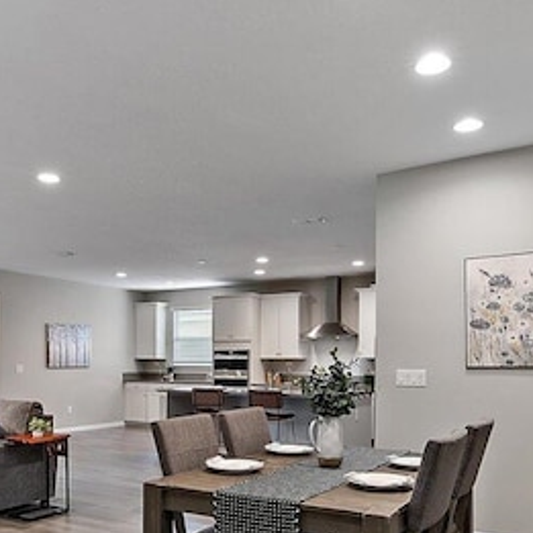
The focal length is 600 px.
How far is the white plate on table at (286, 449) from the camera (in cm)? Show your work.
Endpoints: (264, 447), (314, 451)
True size ≈ 27.3 cm
Size in the image = √((314 − 264)² + (451 − 447)²) = 50 px
Distance from the camera = focal length × true size ÷ size in the image = 600 × 27.3 ÷ 50 = 327.6 cm
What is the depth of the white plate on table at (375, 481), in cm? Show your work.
Endpoints: (345, 481), (414, 481)
True size ≈ 27.3 cm
Size in the image = 414 − 345 = 69 px
Distance from the camera = focal length × true size ÷ size in the image = 600 × 27.3 ÷ 69 = 237.4 cm
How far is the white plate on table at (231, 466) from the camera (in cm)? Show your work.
Endpoints: (205, 463), (262, 468)
True size ≈ 26.2 cm
Size in the image = √((262 − 205)² + (468 − 463)²) = 57 px
Distance from the camera = focal length × true size ÷ size in the image = 600 × 26.2 ÷ 57 = 275.8 cm
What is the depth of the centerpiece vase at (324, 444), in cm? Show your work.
Endpoints: (324, 416), (329, 467)
True size ≈ 24.4 cm
Size in the image = √((329 − 324)² + (467 − 416)²) = 51 px
Distance from the camera = focal length × true size ÷ size in the image = 600 × 24.4 ÷ 51 = 287.1 cm
